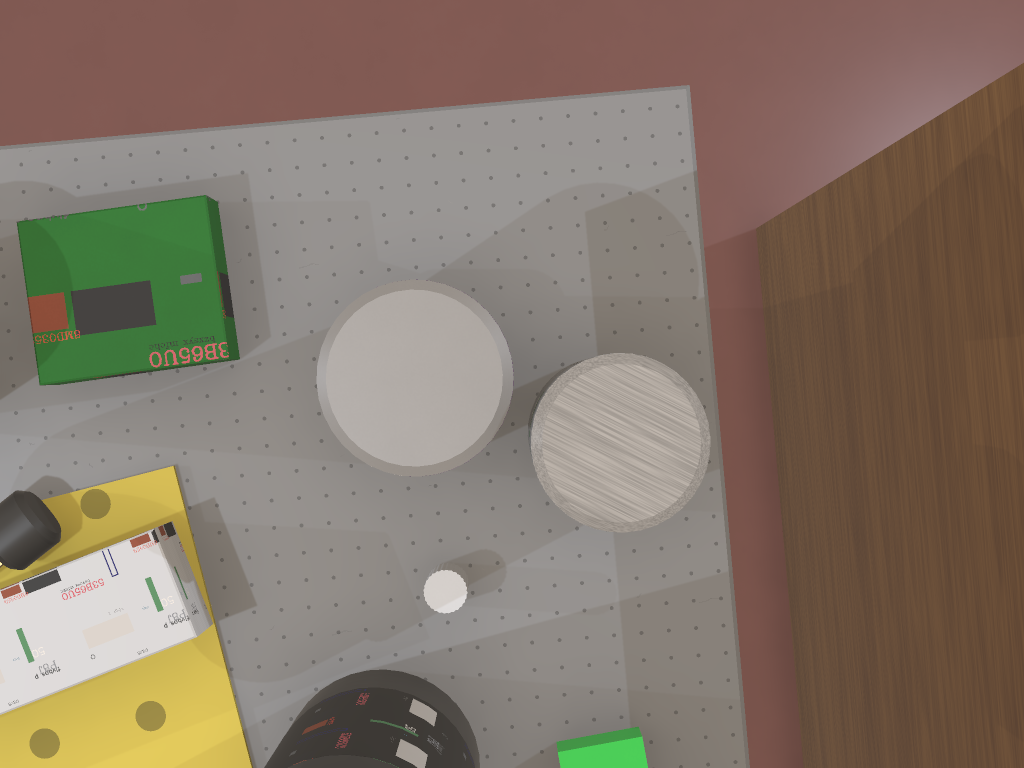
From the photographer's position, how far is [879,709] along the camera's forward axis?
121.0 centimetres

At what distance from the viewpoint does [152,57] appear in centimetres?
158.9

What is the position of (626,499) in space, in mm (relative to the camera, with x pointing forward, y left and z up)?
(559, -42, -42)

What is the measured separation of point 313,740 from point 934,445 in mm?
554

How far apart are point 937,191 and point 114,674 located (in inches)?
21.86

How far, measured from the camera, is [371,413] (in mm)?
571

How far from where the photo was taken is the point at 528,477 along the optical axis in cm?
68.1

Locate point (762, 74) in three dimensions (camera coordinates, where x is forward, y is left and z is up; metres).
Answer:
(1.589, -0.260, 0.321)

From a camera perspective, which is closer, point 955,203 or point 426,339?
point 426,339

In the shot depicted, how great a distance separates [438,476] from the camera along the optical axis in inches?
26.82

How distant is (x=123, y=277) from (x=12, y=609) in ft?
0.482

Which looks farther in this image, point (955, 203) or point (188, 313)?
point (955, 203)

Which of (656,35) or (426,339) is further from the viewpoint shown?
(656,35)

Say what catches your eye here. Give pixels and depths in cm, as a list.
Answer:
- can (415, 378): 57.1 cm
- box (128, 290): 65.3 cm

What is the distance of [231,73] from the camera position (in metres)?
1.589

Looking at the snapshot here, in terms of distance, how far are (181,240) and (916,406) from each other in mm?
554

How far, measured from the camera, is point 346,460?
681 millimetres

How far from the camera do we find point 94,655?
642mm
